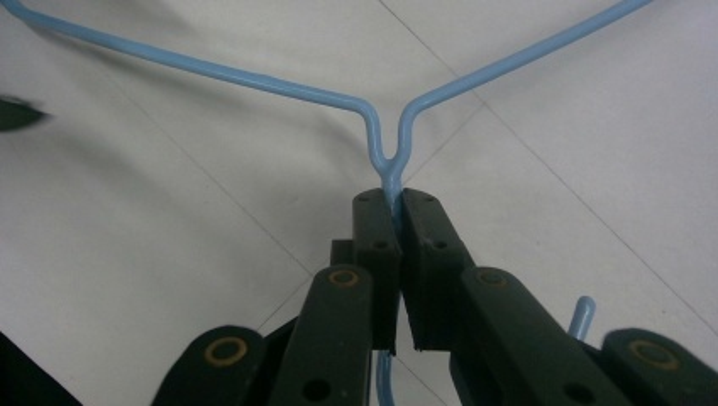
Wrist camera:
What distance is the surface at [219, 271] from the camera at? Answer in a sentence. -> The z-distance from the camera to the surface at [219, 271] is 0.142 metres.
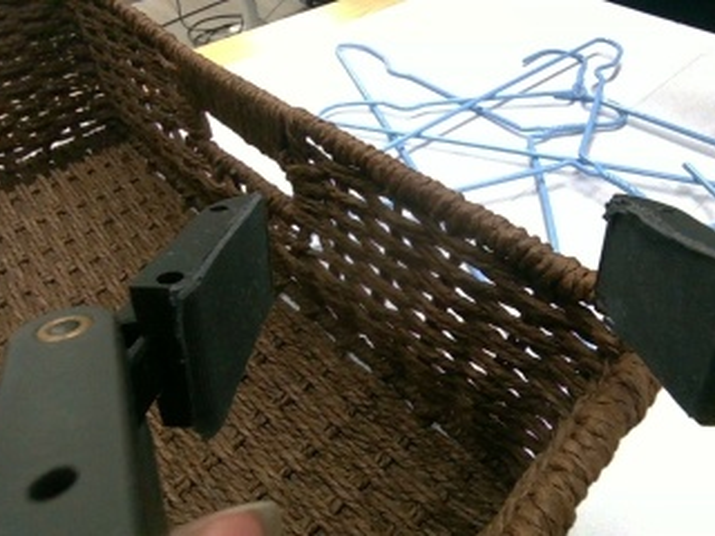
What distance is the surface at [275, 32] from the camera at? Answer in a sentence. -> The z-distance from the camera to the surface at [275, 32] is 0.506 metres.
